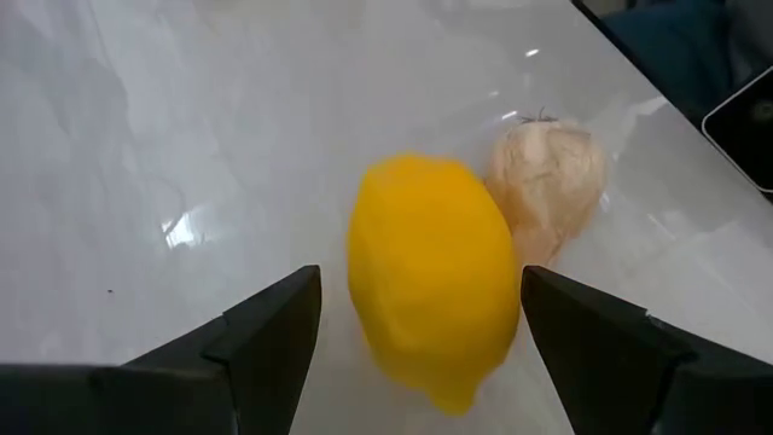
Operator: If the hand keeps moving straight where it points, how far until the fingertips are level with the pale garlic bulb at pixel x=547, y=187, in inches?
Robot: Approx. 0.4 in.
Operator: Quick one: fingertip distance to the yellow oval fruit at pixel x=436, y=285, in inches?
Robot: Approx. 1.0 in.
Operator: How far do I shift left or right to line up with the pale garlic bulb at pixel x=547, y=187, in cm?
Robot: Right 3.4 cm.
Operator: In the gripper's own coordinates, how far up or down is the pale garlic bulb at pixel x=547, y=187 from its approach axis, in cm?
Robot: Up 2.7 cm.
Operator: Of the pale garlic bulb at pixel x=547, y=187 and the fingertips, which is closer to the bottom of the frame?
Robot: The fingertips.
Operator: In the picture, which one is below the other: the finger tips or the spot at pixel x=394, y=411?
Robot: The spot at pixel x=394, y=411.
